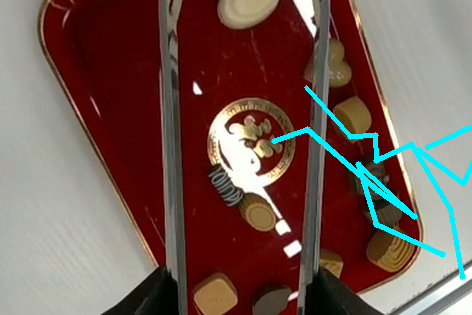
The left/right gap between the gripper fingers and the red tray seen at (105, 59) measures 0.080m left.
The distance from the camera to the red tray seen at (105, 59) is 0.274m.
